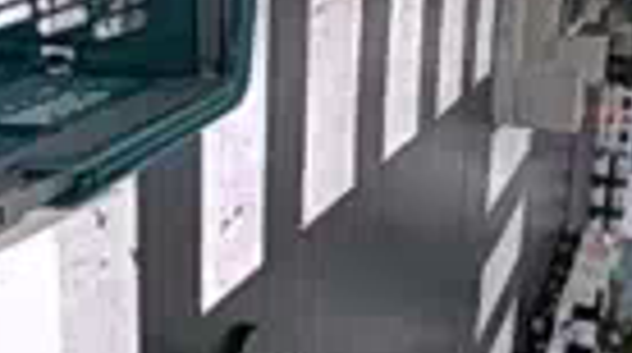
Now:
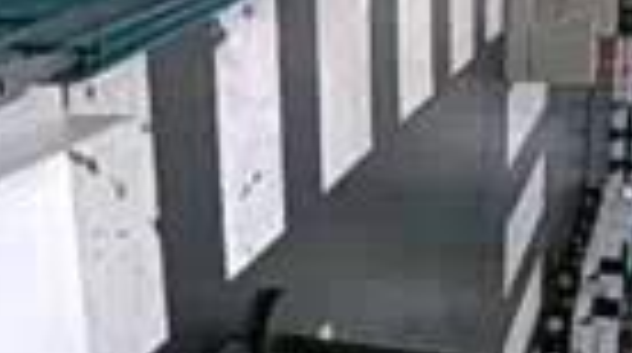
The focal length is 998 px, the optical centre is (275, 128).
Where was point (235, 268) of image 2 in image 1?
[210, 302]
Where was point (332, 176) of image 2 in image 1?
[312, 212]
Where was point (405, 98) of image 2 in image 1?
[389, 137]
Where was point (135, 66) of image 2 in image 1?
hidden
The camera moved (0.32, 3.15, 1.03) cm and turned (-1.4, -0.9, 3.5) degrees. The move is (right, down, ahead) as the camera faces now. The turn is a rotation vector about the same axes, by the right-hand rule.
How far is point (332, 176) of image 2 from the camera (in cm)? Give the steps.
In image 1: (312, 212)
Lens distortion: small
Corrected for the turn = (312, 212) rotated by (1.4, 0.9, -3.5) degrees = (332, 185)
Shift in y = 185 - 176 = 9 px, too small to triangulate
Depth ≈ 330.9 cm
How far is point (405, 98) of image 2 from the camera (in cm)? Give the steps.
In image 1: (389, 137)
Lens distortion: small
Corrected for the turn = (389, 137) rotated by (1.4, 0.9, -3.5) degrees = (405, 105)
Shift in y = 105 - 98 = 7 px, too small to triangulate
Depth ≈ 411.9 cm
